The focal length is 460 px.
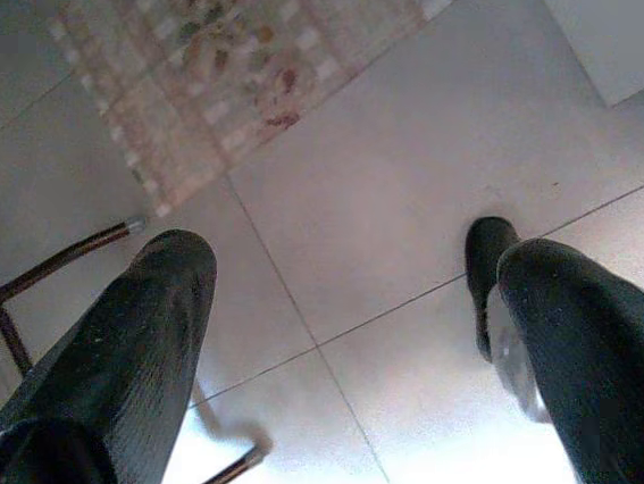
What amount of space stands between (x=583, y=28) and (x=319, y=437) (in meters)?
0.646

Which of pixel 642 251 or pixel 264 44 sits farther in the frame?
pixel 264 44

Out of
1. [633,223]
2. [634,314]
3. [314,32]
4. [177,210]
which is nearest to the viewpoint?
[634,314]

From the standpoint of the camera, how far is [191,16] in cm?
68.9

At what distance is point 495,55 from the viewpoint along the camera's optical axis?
0.585 meters

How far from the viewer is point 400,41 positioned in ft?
2.017

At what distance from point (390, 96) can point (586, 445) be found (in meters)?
0.602

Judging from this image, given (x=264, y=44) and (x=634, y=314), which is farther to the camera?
(x=264, y=44)

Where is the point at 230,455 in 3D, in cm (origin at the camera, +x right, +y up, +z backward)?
(-14.6, -34.0, -74.2)

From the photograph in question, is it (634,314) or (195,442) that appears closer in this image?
(634,314)

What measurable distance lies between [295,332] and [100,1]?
606mm

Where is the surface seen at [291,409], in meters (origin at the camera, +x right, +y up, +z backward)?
(-0.046, -0.256, -0.709)

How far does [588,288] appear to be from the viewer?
0.245ft

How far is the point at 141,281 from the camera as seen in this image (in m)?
0.077

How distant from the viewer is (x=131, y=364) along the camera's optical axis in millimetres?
61

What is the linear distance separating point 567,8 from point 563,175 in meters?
0.196

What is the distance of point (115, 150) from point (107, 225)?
124 mm

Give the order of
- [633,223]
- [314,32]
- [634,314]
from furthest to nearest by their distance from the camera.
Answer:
1. [314,32]
2. [633,223]
3. [634,314]

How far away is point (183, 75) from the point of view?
0.704 m

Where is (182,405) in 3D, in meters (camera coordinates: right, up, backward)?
(-0.024, -0.029, -0.082)

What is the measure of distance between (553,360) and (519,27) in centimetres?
61.2

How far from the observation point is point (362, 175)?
64.5 centimetres

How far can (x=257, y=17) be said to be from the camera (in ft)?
2.173
